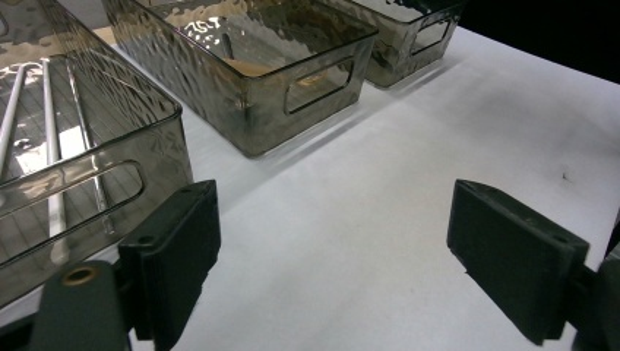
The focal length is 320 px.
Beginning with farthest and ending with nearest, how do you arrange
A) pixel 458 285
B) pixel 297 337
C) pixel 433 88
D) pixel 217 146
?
1. pixel 433 88
2. pixel 217 146
3. pixel 458 285
4. pixel 297 337

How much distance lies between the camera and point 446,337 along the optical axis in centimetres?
18.6

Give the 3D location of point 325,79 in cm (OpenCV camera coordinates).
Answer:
(1.6, -10.1, 33.4)

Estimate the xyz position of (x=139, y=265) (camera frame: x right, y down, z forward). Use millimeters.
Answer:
(-33, 18, 62)

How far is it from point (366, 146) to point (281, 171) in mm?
86

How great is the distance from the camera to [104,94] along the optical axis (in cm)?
29.6

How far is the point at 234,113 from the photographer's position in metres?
0.244

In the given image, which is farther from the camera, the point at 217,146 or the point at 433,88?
the point at 433,88

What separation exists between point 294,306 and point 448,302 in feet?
0.320

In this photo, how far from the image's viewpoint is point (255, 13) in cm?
39.9

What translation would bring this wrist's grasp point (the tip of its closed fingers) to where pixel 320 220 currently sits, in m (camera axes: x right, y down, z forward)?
(-0.001, 0.025, 0.120)

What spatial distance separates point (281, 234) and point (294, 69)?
12.0 cm

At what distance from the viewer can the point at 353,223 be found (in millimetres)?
234

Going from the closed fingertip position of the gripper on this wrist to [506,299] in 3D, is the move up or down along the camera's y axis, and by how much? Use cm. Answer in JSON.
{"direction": "down", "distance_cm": 2.3}

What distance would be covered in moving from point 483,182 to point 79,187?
1.059 feet

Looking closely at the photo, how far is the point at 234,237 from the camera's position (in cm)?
21.5

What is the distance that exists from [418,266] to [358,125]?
153 mm

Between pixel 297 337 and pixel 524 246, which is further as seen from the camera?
pixel 297 337

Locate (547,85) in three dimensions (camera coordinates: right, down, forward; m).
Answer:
(0.321, -0.122, 0.425)

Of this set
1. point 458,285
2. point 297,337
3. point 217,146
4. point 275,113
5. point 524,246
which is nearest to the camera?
point 524,246

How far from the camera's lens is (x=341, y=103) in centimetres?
31.8

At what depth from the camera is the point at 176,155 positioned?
19.5 cm

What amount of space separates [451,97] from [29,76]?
1.459 ft

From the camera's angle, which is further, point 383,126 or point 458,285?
point 383,126

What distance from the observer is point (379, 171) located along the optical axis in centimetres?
27.4

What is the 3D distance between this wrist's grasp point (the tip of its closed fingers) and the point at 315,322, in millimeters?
104

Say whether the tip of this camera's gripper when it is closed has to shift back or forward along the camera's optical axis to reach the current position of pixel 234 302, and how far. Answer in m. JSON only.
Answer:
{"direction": "forward", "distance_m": 0.073}
